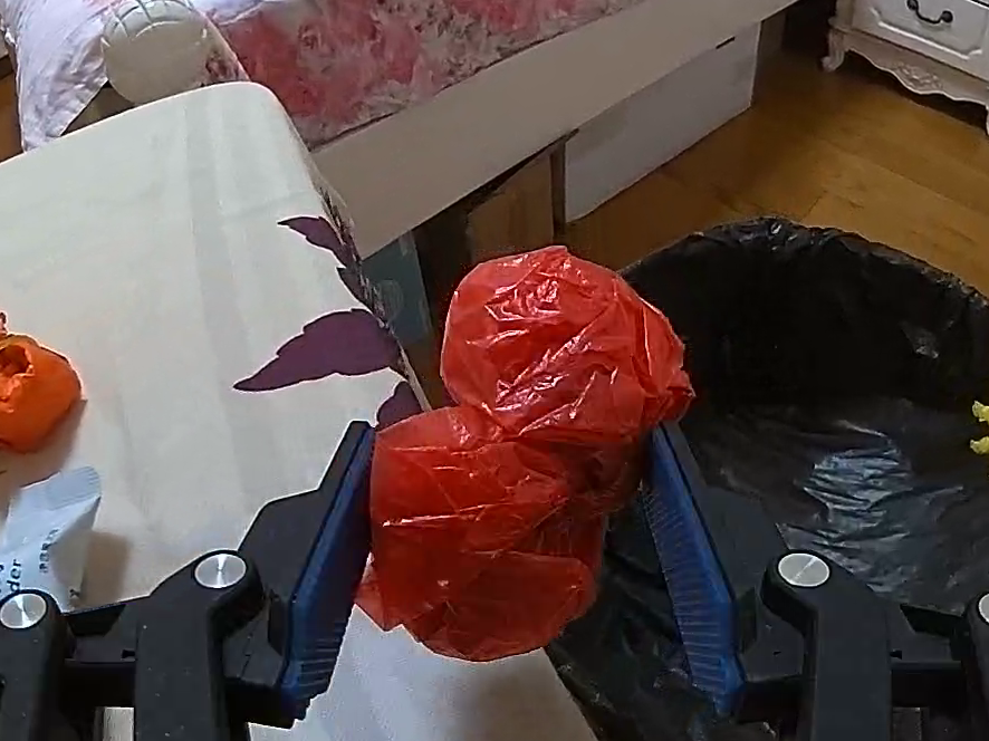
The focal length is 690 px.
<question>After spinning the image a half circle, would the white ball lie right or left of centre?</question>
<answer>right</answer>
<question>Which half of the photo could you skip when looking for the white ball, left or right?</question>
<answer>right</answer>
